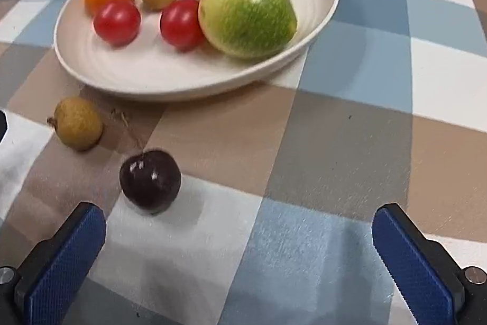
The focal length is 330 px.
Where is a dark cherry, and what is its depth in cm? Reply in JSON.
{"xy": [150, 179], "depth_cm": 14.5}
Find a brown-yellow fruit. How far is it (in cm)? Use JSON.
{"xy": [78, 123], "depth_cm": 17.0}
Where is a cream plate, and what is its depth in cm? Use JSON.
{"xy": [127, 73], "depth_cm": 21.7}
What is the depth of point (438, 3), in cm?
23.8
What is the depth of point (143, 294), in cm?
13.5
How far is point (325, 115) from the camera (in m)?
0.184
